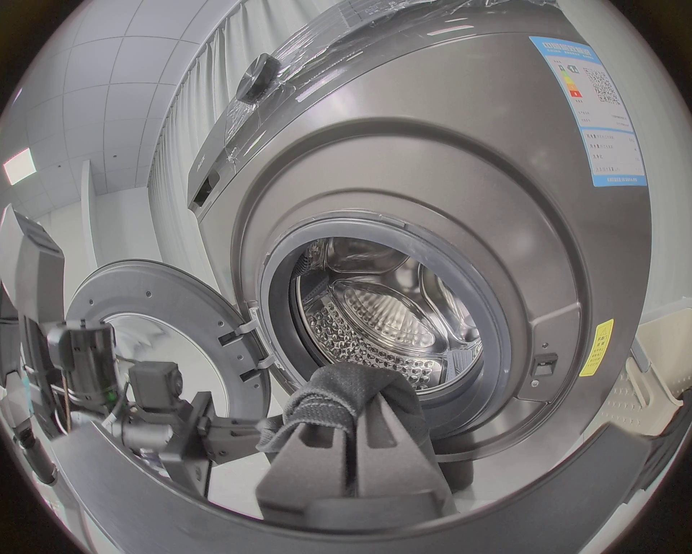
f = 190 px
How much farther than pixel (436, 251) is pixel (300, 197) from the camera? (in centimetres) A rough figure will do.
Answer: 5 cm
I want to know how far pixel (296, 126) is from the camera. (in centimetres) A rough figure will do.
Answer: 14 cm
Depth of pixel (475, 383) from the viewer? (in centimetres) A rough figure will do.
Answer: 18 cm
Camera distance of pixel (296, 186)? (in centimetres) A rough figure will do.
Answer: 17 cm
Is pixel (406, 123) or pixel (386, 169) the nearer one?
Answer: pixel (406, 123)
